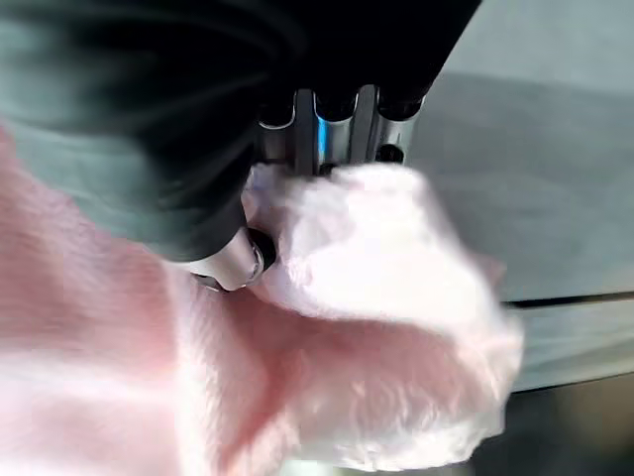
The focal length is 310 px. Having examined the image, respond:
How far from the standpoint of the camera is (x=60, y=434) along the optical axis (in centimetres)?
13.8

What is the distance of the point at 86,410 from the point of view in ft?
0.451

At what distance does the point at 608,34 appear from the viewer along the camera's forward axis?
5.44 inches

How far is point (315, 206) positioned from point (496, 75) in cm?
11.4

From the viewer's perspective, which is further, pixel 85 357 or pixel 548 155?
pixel 548 155

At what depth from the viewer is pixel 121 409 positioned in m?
0.139

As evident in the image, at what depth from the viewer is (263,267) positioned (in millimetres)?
110

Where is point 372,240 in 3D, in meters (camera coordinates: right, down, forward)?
(0.027, -0.005, 0.117)

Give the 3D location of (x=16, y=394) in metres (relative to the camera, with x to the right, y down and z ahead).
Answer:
(-0.119, 0.059, 0.131)

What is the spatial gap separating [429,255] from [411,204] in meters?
0.022

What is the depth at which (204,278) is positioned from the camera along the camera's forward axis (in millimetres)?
102

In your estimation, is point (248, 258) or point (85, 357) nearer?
point (248, 258)

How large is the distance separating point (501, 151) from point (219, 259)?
6.79 inches

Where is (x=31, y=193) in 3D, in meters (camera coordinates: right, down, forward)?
(-0.096, -0.021, 0.111)

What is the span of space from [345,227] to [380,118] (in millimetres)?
38

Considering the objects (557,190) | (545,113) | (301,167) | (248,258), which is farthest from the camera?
(557,190)

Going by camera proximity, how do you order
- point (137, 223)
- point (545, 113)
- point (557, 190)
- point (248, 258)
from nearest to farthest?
1. point (137, 223)
2. point (248, 258)
3. point (545, 113)
4. point (557, 190)

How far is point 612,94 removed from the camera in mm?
159

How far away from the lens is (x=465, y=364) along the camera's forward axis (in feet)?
0.444

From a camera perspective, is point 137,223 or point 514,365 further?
point 514,365

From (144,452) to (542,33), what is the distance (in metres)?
0.264

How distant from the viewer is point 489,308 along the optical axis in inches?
5.10

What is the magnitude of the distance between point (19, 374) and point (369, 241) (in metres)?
0.151
